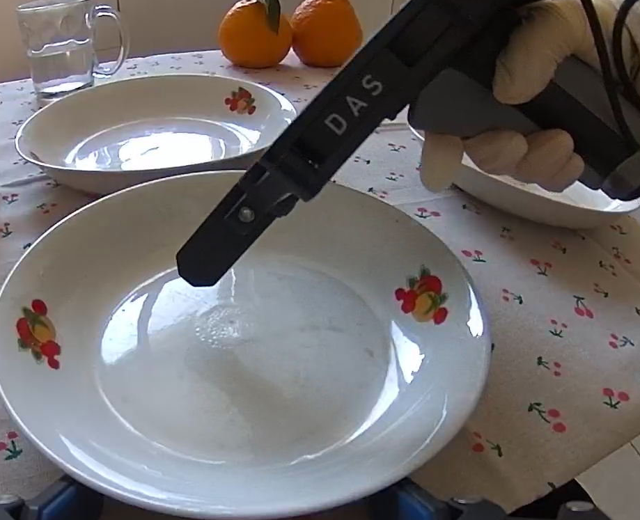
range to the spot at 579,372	212 millimeters
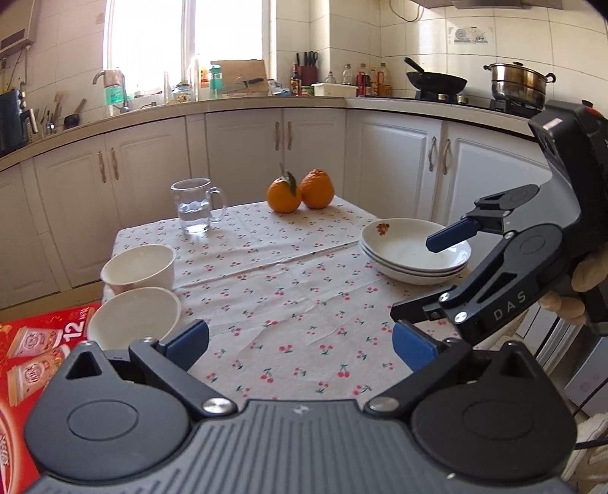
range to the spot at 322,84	1298 millimeters
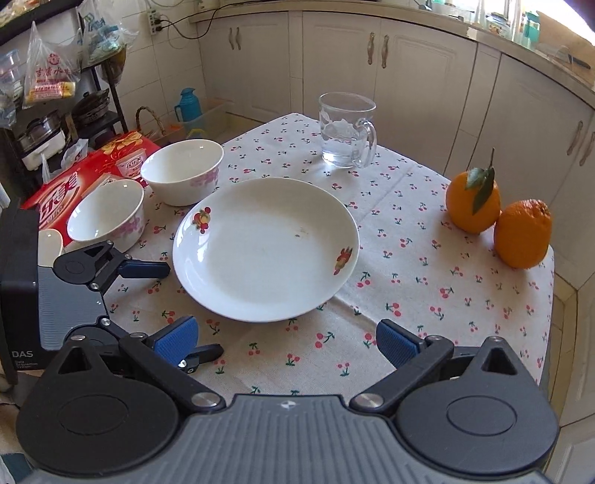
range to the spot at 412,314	241 millimeters
